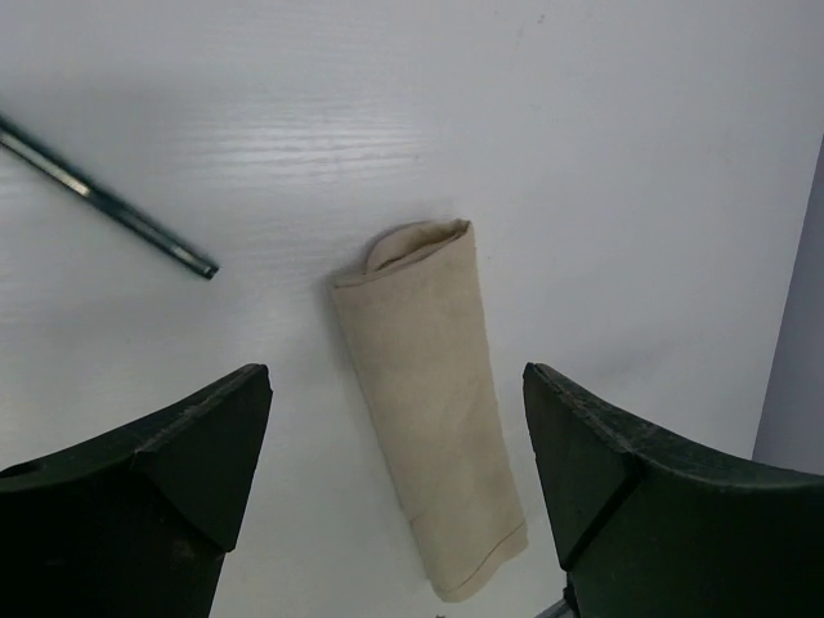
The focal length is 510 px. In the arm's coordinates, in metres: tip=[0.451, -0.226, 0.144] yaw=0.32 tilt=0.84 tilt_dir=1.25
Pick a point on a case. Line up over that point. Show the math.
Case: at (431, 412)
Spot straight below the gripper: (262, 296)
Offset right in the image ≈ 0.089 m
Offset up in the image ≈ -0.078 m
Image right, in the arm's axes = (cos(yaw), sin(yaw)) = (cos(0.32), sin(0.32)) = (0.949, 0.315)
Image up, in the arm's axes = (-sin(yaw), cos(yaw)) = (-0.315, 0.949)
Move = offset right · image right + offset up · image up = 0.089 · (0.949, 0.315) + (-0.078) · (-0.315, 0.949) = (0.109, -0.046) m
New position = tip + move = (0.451, -0.226) + (0.109, -0.046) = (0.560, -0.272) m
Distance to move = √(0.109² + (-0.046)²) = 0.118 m
Lined up already (within 0.02 m)? 0.118 ≥ 0.02, so no
